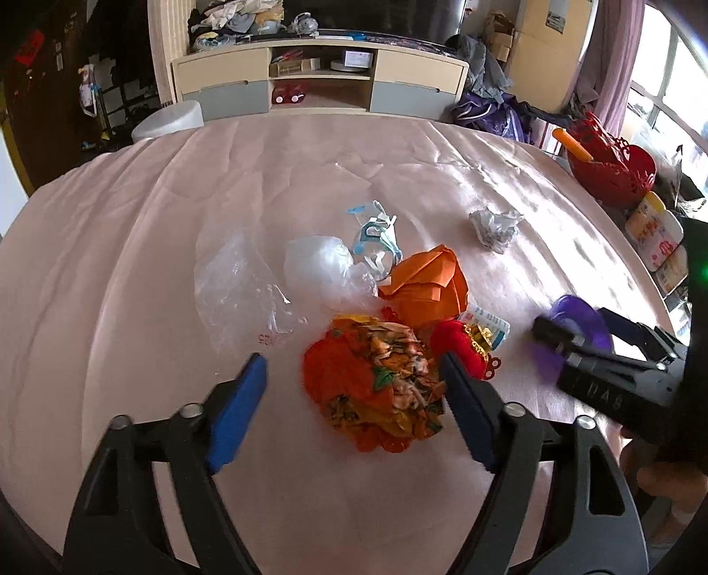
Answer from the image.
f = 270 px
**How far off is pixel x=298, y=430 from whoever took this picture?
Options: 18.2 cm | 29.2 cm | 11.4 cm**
11.4 cm

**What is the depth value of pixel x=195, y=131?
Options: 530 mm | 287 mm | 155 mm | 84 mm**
287 mm

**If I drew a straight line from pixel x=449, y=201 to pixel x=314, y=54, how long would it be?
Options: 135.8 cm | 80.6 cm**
135.8 cm

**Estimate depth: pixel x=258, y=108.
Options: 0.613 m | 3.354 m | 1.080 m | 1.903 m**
1.080 m

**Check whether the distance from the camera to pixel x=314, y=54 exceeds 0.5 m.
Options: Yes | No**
Yes

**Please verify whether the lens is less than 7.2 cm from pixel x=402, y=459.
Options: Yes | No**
No

